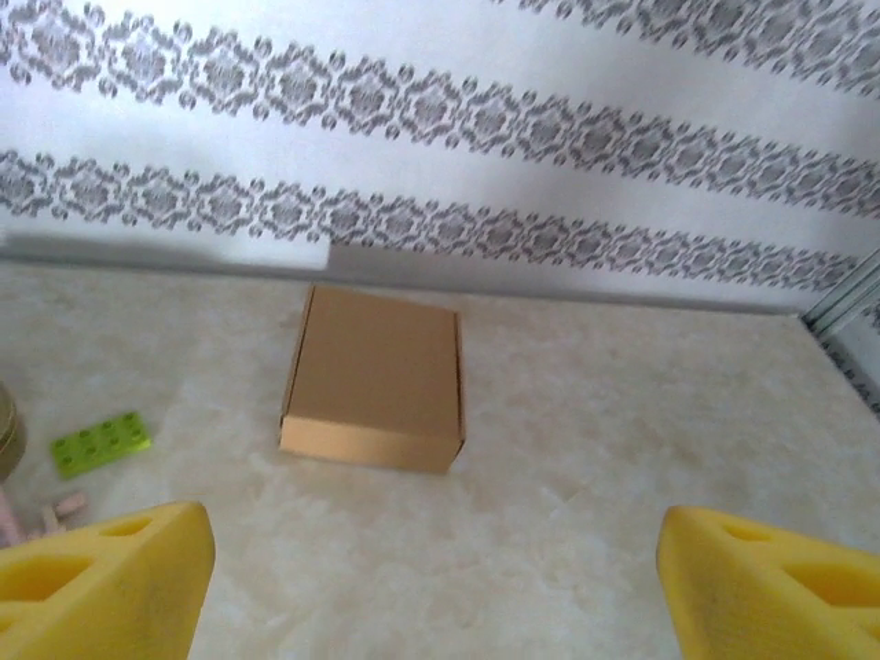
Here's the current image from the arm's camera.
With pixel x increasing to the right, is the image centre's x minus the green brick located at column 120, row 436's x-coordinate positive or negative? Return JSON.
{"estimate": "positive"}
Is the gripper's left side, from the camera's view, the side facing the green brick located at column 120, row 436? Return JSON.
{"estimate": "yes"}
